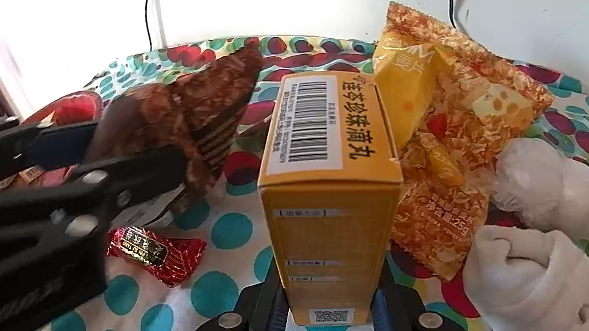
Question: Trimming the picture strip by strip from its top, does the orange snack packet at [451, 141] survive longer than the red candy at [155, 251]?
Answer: no

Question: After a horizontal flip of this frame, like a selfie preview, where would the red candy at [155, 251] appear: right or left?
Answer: right

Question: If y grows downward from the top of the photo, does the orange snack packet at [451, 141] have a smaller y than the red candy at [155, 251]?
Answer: yes

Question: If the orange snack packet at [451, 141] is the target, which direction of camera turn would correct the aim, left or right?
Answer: right

